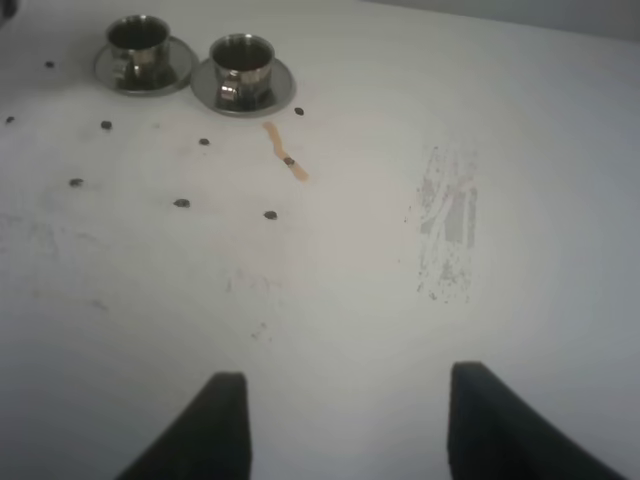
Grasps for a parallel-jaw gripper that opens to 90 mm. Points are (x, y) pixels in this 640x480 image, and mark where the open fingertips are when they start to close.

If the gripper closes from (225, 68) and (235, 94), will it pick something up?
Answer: No

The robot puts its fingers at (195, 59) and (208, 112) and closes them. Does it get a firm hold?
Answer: No

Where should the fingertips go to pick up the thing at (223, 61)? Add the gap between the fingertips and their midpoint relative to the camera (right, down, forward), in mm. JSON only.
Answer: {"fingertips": [[199, 79], [284, 79]], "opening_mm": 80, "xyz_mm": [-76, -154, 582]}

